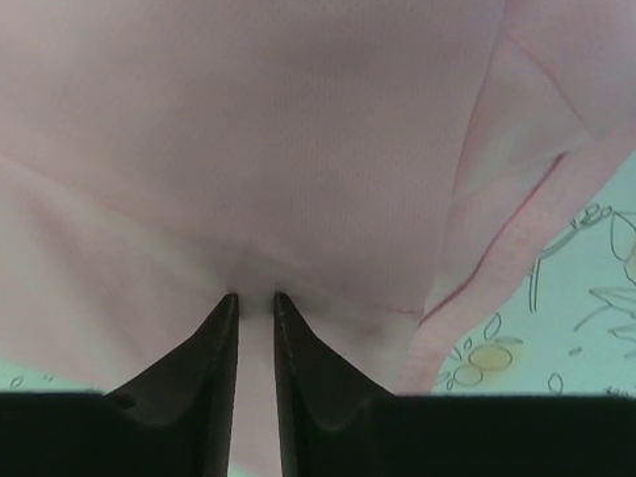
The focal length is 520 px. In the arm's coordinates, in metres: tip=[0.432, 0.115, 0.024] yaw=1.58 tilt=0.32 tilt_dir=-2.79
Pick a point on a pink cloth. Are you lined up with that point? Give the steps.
Pink cloth: pixel (111, 121)
Going straight down, the gripper lands at: (255, 302)
Offset right in the image ≈ -0.035 m
Offset up in the image ≈ 0.053 m
Image right, in the arm's axes = (cos(yaw), sin(yaw)) = (cos(1.58), sin(1.58)) = (-0.009, 1.000)
Image up, in the arm's axes = (-sin(yaw), cos(yaw)) = (-1.000, -0.009)
Move = offset right × image right + offset up × image up = -0.035 × (-0.009, 1.000) + 0.053 × (-1.000, -0.009) = (-0.053, -0.035) m
Target = tip + move = (0.432, 0.115) + (-0.053, -0.035) = (0.379, 0.080) m
Distance to move = √((-0.053)² + (-0.035)²) = 0.064 m
Lined up (within 0.02 m)? 0.064 ≥ 0.02, so no
